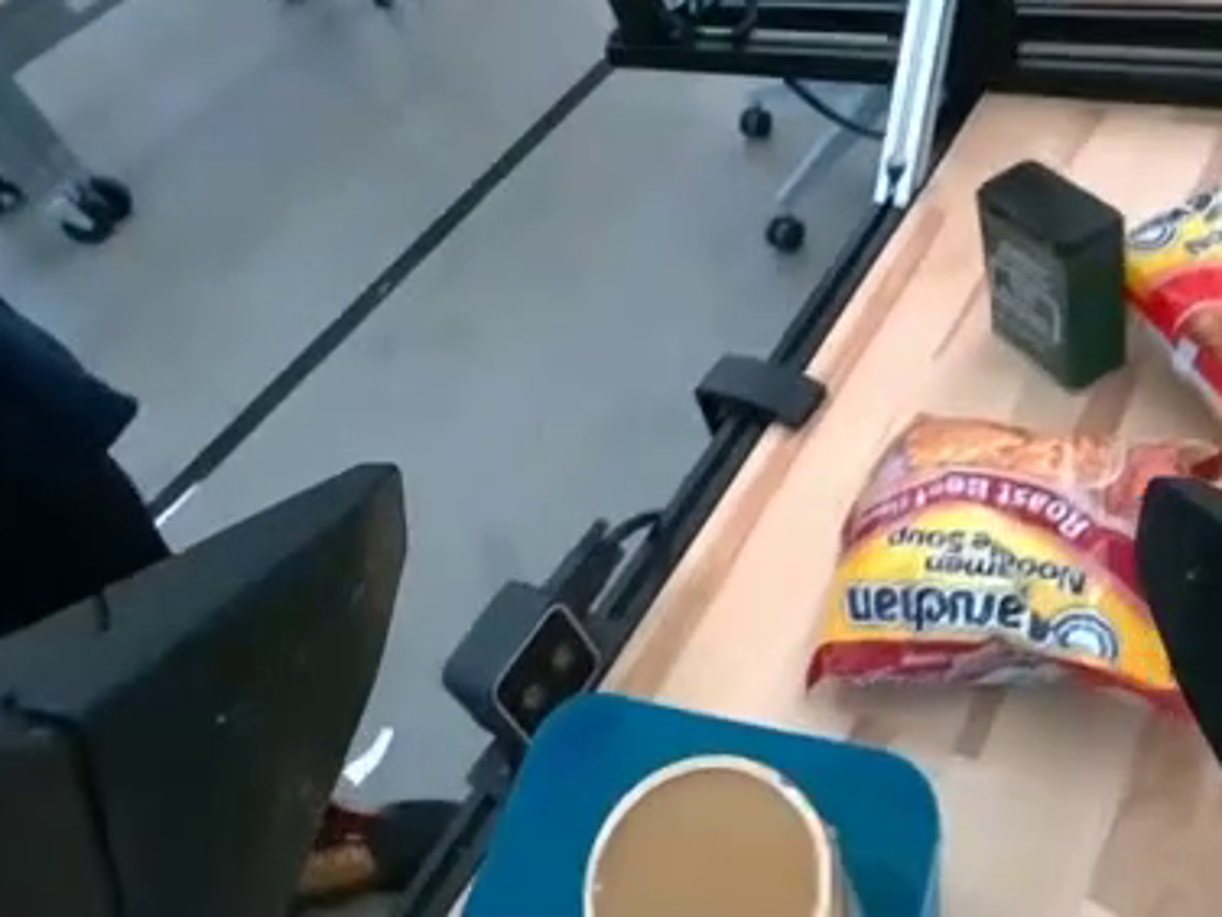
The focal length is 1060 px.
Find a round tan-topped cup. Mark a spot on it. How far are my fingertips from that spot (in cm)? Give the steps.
Where the fingertips would meet: pixel (781, 514), depth ~ 10.9 cm
Round tan-topped cup: pixel (713, 847), depth ~ 24.7 cm
Forward = object depth - fingertip depth = 24.7 - 10.9 = 13.8 cm
Right of the fingertips ~ -0.3 cm
Down from the fingertips ~ 10.2 cm
Straight-line distance = sqrt(forward**2 + right**2 + down**2) = sqrt(13.8**2 + (-0.3)**2 + 10.2**2) = 17.2 cm
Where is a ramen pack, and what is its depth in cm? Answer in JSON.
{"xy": [986, 593], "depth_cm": 33.3}
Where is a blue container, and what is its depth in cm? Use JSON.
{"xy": [609, 736], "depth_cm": 32.5}
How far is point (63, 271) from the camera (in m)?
2.53
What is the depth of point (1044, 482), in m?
0.36
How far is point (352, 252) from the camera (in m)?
2.25
